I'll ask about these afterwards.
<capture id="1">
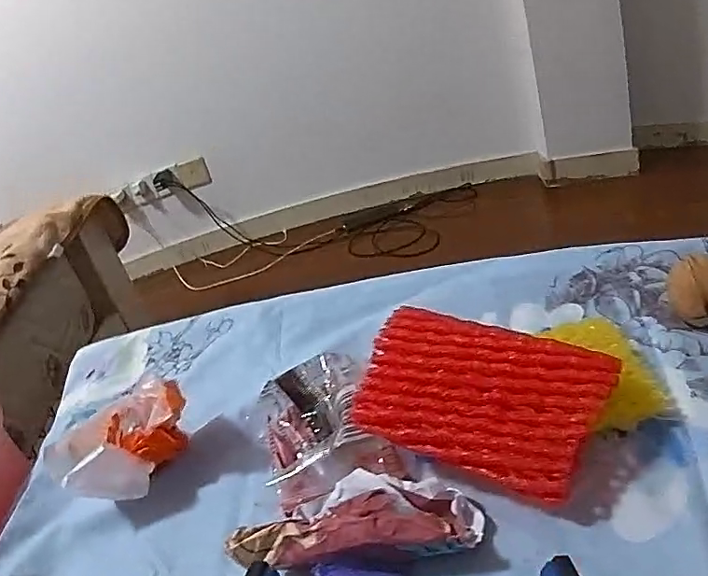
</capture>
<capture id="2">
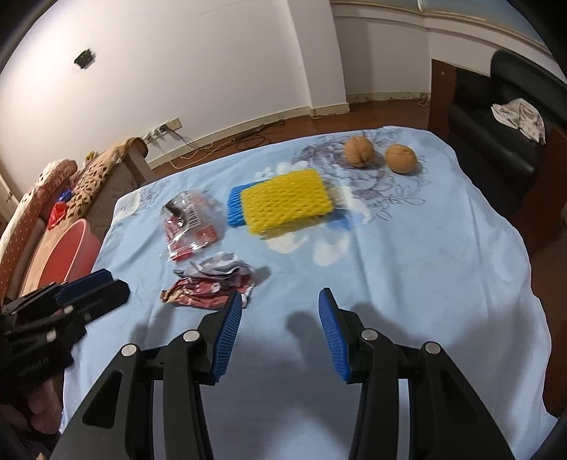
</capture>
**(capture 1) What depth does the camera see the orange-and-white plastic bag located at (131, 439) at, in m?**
0.25 metres

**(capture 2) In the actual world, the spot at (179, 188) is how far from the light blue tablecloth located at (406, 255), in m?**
0.29 metres

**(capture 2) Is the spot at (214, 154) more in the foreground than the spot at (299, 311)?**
no

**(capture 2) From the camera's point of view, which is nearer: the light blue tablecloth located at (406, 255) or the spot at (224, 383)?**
the spot at (224, 383)

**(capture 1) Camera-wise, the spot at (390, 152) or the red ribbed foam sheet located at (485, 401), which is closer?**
the red ribbed foam sheet located at (485, 401)

